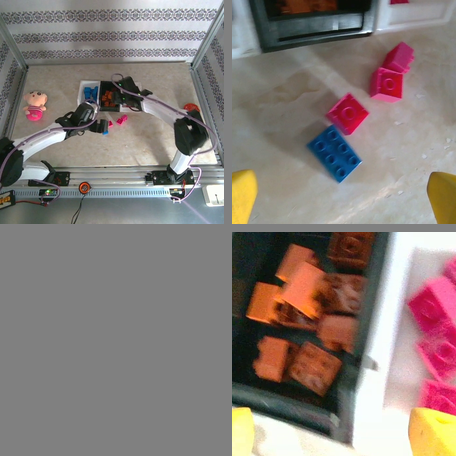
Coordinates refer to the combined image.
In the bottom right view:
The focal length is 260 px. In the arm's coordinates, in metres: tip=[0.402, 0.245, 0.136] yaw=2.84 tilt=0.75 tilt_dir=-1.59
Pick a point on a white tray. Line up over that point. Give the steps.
White tray: at (383, 321)
Spot straight below the gripper: (355, 410)
Gap right in the picture ≈ 0.019 m
Gap up in the picture ≈ 0.048 m
Picture right, in the arm's axes = (cos(yaw), sin(yaw)) = (cos(2.84), sin(2.84)) = (-0.955, 0.297)
Picture up, in the arm's axes = (-sin(yaw), cos(yaw)) = (-0.297, -0.955)
Move = gap right × picture right + gap up × picture up = 0.019 × (-0.955, 0.297) + 0.048 × (-0.297, -0.955) = (-0.032, -0.040) m
Target = tip + move = (0.402, 0.245) + (-0.032, -0.040) = (0.370, 0.205) m
Distance to move = √((-0.032)² + (-0.040)²) = 0.051 m
Lined up to begin with (within 0.02 m)? 0.051 ≥ 0.02, so no
